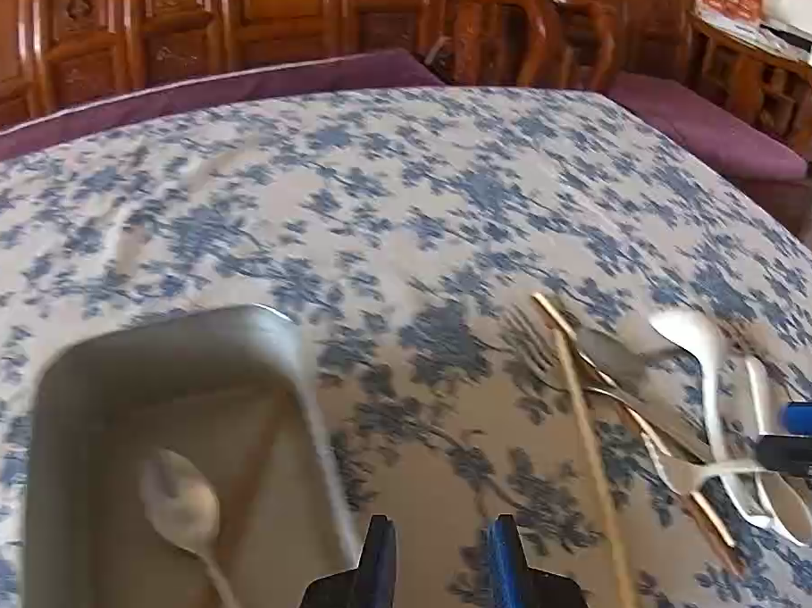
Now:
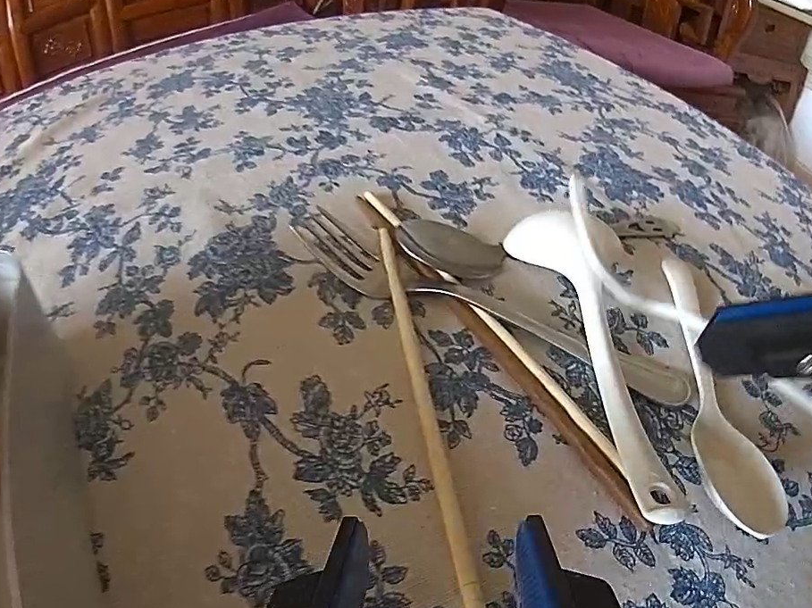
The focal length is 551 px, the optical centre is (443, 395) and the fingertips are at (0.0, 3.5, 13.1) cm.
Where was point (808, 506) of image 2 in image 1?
out of view
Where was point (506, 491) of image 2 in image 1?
[650, 544]
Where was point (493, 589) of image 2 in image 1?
out of view
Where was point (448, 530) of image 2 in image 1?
[617, 568]
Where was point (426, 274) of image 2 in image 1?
[593, 375]
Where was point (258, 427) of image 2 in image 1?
[480, 482]
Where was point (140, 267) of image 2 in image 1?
[352, 329]
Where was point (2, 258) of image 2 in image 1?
[265, 311]
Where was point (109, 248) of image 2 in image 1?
[315, 304]
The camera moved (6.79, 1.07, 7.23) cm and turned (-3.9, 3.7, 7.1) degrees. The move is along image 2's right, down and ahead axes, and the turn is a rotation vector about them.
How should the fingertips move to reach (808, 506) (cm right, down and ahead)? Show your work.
Same point in image 1: out of view, so can't triangulate
Estimated depth ≈ 17.6 cm
Right of the camera ≈ 14.1 cm
Down from the camera ≈ 4.3 cm
Offset = (right, down, depth) − fingertips = (14.1, 4.3, 17.6) − (0.0, 3.5, 13.1) = (14.1, 0.8, 4.5) cm
If I closed now, would that point be between the fingertips? no
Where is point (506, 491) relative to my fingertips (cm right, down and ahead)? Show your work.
Same point in image 1: (650, 544)
Lens distortion: too large to triangulate
Estimated depth ≈ 17.4 cm
Right of the camera = (x − centre x) × depth / focal length = (506 − 443) × 17.4 / 551 = 2.0 cm
Down from the camera = (y − centre y) × depth / focal length = (491 − 395) × 17.4 / 551 = 3.0 cm
Offset = (right, down, depth) − fingertips = (2.0, 3.0, 17.4) − (0.0, 3.5, 13.1) = (2.0, -0.5, 4.3) cm
If I closed now, would that point be between the fingertips? no
